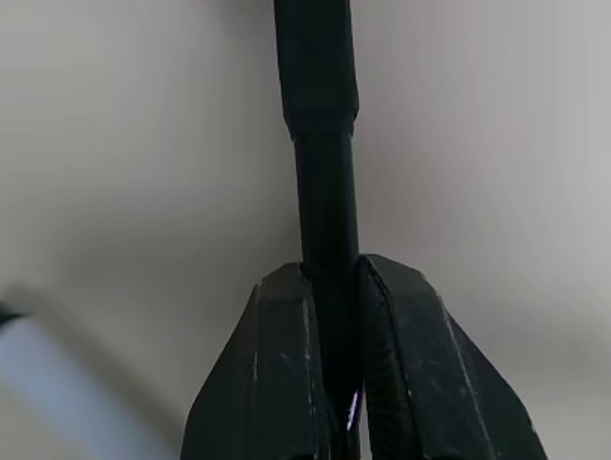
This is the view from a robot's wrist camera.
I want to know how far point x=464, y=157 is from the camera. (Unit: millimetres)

About 109 millimetres.

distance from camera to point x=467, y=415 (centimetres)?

About 6.3 centimetres.

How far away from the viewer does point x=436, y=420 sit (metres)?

About 0.062 metres.

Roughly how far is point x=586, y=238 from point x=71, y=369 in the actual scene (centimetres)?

About 9.5 centimetres.

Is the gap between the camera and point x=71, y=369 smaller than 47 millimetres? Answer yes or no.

No.

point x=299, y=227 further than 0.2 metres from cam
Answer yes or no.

No.

